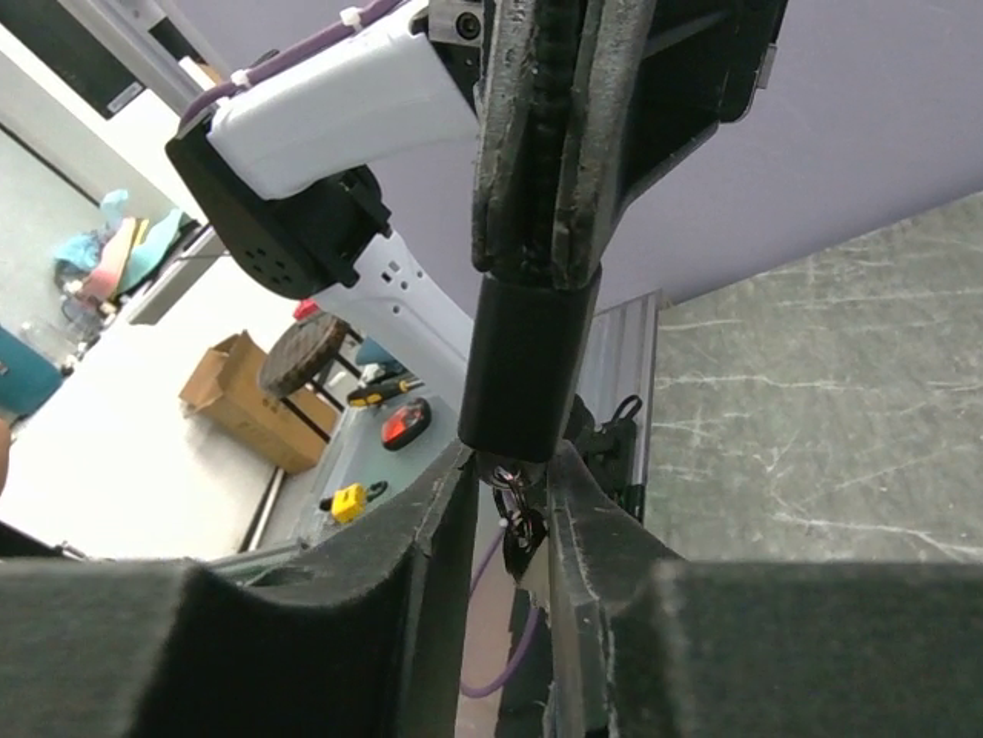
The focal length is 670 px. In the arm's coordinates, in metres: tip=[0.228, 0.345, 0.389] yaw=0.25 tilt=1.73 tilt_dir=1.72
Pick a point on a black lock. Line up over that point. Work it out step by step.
Black lock: pixel (526, 369)
Going straight down, the gripper lands: below the picture
Gap right in the picture ≈ 0.026 m
Gap up in the picture ≈ -0.022 m, after correcting for the viewing angle (in raw pixels, the point is above the landing spot)
Picture right, in the arm's axes = (cos(yaw), sin(yaw)) = (cos(0.25), sin(0.25)) = (0.969, 0.247)
Picture up, in the arm's axes = (-sin(yaw), cos(yaw)) = (-0.247, 0.969)
Move = gap right · picture right + gap up · picture up = 0.026 · (0.969, 0.247) + (-0.022) · (-0.247, 0.969) = (0.031, -0.015) m
Goal = tip + move = (0.228, 0.345) + (0.031, -0.015) = (0.259, 0.330) m
Distance to move = √(0.031² + (-0.015)²) = 0.034 m
Lined up to begin with (within 0.02 m)? 0.034 ≥ 0.02, so no
